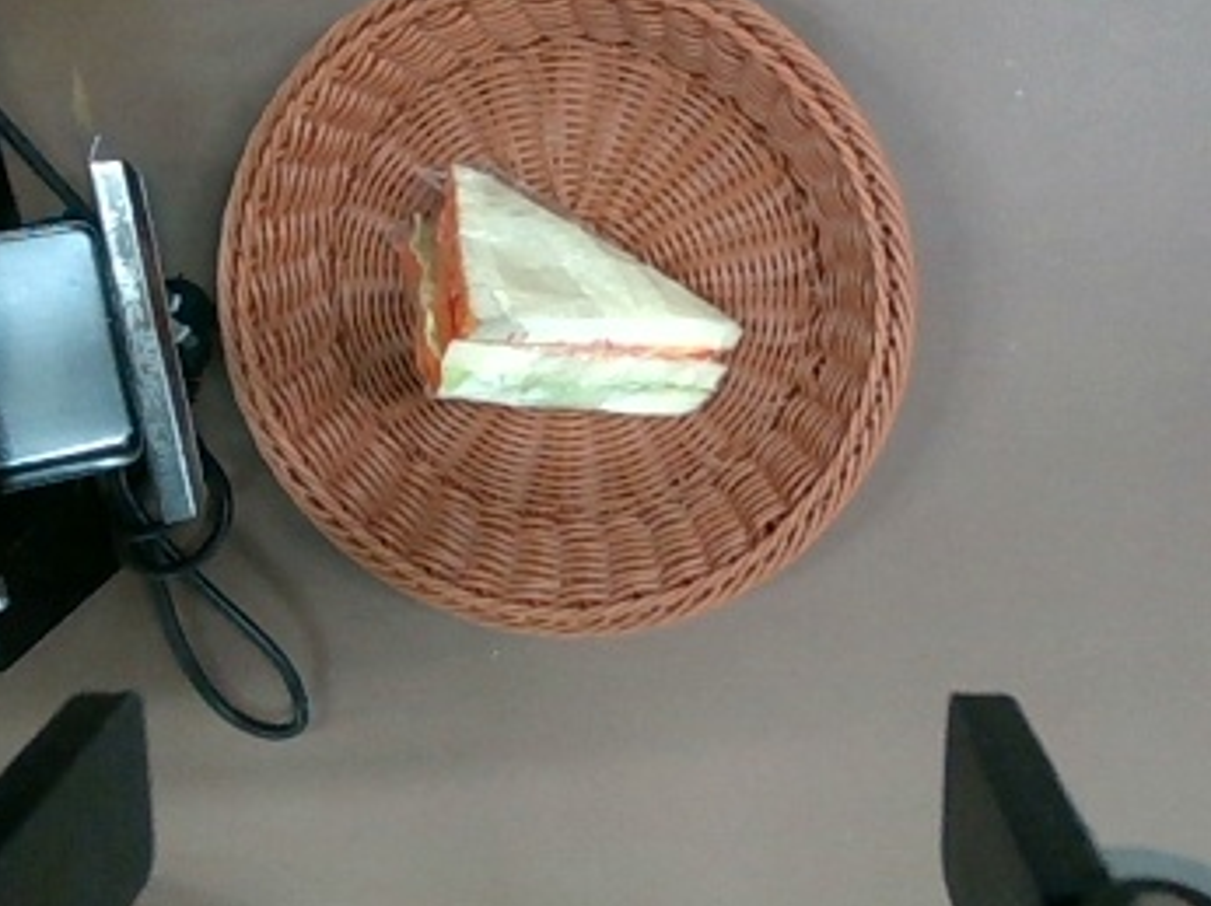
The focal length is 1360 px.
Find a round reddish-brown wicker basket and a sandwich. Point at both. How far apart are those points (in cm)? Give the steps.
Round reddish-brown wicker basket: pixel (617, 85), depth ~ 58.7 cm
Sandwich: pixel (537, 316), depth ~ 50.5 cm
Gap across the image ~ 10.1 cm
Depth gap = 58.7 - 50.5 = 8.2 cm
Distance = sqrt(gap across the image**2 + depth gap**2) = sqrt(10.1**2 + 8.2**2) = 13.0 cm
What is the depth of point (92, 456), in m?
0.585
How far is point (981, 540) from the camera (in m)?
0.634
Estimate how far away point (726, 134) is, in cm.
58.8
